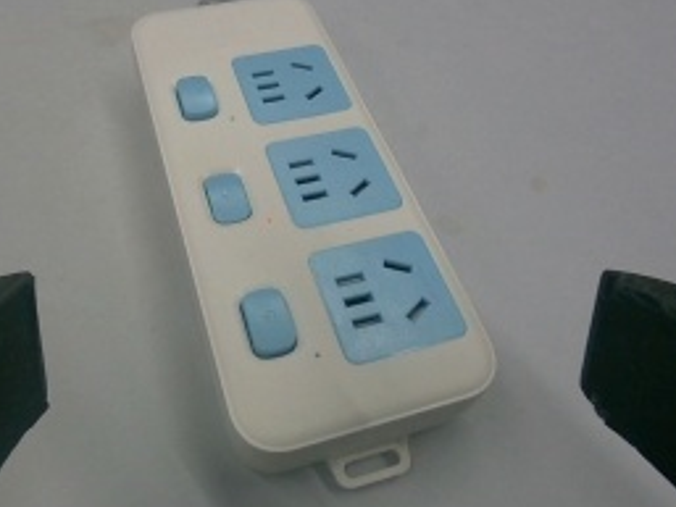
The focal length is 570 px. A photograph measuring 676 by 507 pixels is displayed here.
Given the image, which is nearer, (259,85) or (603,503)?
(603,503)

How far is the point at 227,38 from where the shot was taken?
0.202 m

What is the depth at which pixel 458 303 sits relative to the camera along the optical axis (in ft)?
0.516

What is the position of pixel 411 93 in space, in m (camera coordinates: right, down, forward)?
(0.029, -0.066, 0.241)

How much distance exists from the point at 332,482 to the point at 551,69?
198 millimetres

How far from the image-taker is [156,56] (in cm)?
19.3

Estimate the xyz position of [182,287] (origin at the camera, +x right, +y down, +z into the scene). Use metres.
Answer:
(-0.050, 0.011, 0.179)

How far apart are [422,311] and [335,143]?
0.061m

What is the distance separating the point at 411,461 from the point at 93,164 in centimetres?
14.7

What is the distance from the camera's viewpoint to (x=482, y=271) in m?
0.199

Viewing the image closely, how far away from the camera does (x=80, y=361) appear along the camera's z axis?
0.530 feet

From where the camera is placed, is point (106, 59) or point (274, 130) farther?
point (106, 59)

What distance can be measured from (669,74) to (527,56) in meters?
0.061

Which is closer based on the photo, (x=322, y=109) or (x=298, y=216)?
(x=298, y=216)

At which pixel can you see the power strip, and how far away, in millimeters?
[311, 224], 164 millimeters

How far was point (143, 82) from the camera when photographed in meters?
0.187

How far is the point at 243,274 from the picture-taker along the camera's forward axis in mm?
153

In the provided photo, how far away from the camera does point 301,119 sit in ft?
0.607
